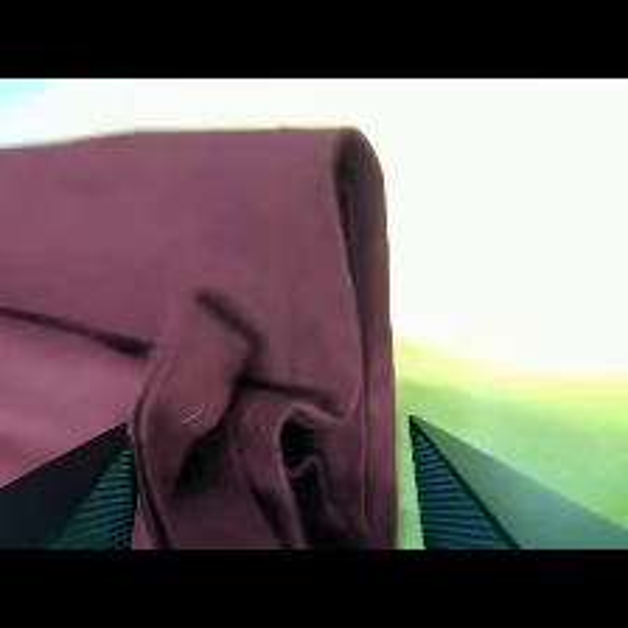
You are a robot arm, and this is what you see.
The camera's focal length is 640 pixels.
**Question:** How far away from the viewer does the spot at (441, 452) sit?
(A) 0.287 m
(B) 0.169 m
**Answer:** (B) 0.169 m

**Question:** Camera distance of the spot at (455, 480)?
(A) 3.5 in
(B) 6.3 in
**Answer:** (B) 6.3 in

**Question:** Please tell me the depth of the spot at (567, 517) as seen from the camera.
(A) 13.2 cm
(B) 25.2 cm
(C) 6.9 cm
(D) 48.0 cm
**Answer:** (A) 13.2 cm

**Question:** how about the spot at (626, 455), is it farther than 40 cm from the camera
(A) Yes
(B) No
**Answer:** (B) No

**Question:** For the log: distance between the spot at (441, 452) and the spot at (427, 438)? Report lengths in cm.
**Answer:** 1.1 cm

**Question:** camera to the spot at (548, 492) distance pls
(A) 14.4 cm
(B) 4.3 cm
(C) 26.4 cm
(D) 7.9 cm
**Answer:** (A) 14.4 cm

